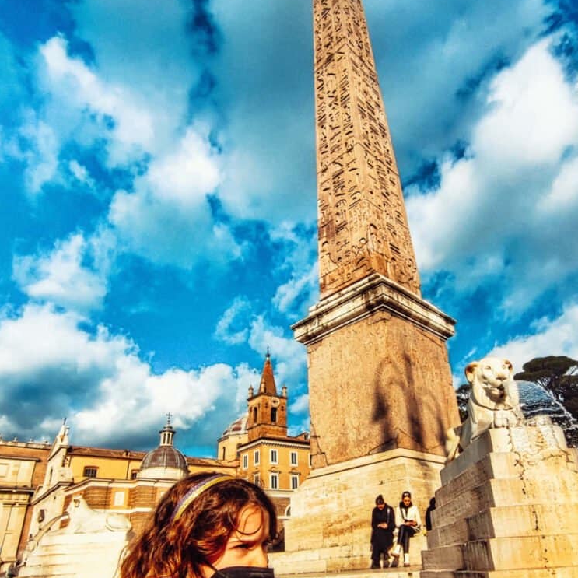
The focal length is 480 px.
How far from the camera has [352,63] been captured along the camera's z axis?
434 inches

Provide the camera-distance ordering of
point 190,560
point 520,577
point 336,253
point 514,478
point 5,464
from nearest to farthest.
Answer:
point 190,560, point 520,577, point 514,478, point 336,253, point 5,464

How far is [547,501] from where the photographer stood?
12.5 ft

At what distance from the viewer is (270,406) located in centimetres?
5177

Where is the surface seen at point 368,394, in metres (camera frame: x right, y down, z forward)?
(1.24, 1.63, 7.35)

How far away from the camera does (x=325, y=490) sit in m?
7.34

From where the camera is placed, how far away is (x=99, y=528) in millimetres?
6878

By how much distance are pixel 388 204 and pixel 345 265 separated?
5.49ft

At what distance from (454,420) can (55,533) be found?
6.35 metres

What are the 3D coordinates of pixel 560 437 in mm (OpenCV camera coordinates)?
(2495, 1364, 4252)

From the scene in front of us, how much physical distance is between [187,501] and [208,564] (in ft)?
0.54

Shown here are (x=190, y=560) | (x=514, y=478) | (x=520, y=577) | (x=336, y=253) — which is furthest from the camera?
(x=336, y=253)

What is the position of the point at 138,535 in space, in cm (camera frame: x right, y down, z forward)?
(-40, 67, 135)

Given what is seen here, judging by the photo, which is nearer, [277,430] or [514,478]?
[514,478]

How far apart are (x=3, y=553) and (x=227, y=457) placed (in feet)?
85.3

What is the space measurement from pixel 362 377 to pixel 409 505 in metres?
2.06

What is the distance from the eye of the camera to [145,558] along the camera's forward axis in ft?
4.18

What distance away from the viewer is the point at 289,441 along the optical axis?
50087mm

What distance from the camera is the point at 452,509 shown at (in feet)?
16.5

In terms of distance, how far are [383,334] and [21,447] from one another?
166 feet

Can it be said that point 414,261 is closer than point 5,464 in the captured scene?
Yes

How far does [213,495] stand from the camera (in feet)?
4.33
